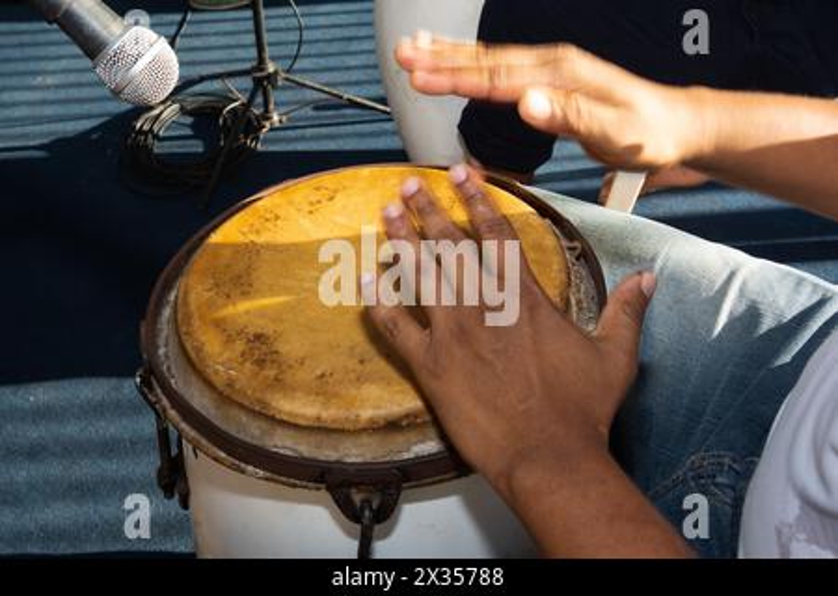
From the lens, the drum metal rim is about 83.7 cm away.
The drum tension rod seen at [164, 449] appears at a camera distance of 95.7 cm.
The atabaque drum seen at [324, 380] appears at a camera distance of 85.1 cm.
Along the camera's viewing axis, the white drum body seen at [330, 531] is 87.5 cm out.
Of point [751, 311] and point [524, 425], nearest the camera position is point [524, 425].
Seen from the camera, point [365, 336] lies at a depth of 87.1 cm.
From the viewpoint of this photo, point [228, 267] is 90.7 cm away.
